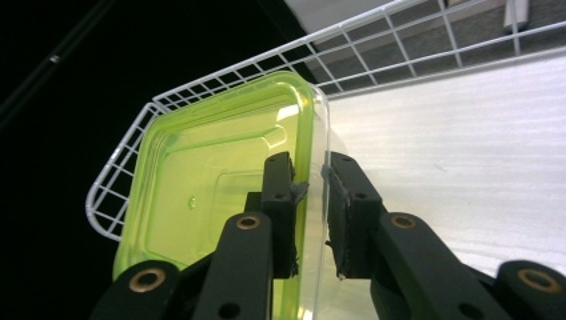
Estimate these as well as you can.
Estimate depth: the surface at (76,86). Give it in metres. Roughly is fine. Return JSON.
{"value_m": 0.98}
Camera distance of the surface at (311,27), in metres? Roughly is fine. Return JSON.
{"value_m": 1.78}
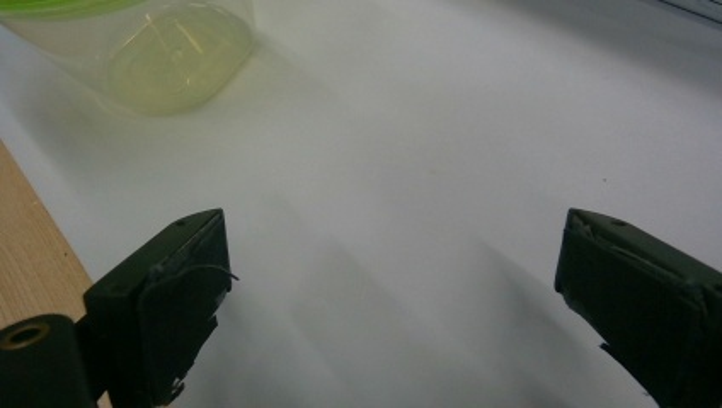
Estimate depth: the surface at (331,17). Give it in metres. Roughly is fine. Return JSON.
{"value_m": 0.18}
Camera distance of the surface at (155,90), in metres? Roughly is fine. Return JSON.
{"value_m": 0.17}
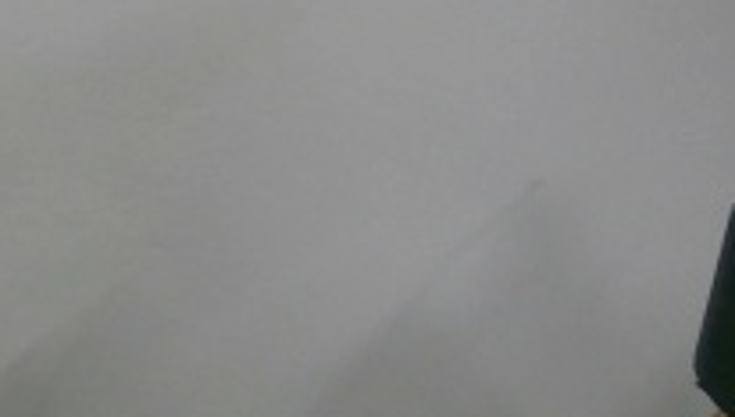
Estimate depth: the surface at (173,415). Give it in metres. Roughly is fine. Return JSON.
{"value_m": 0.11}
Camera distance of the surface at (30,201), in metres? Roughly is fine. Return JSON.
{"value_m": 0.12}
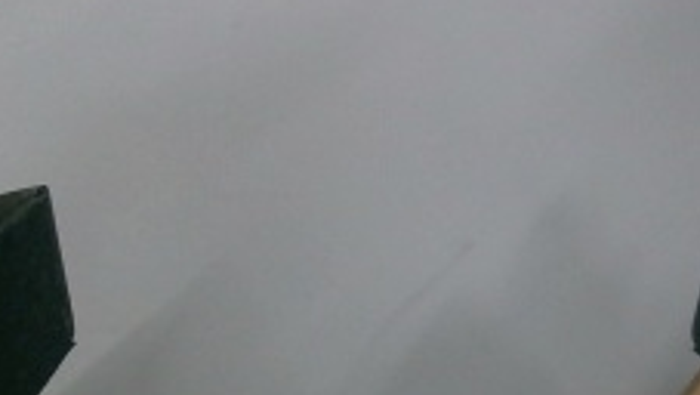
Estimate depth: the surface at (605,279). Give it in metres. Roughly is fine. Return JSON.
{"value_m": 0.13}
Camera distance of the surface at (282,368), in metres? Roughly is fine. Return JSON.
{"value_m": 0.12}
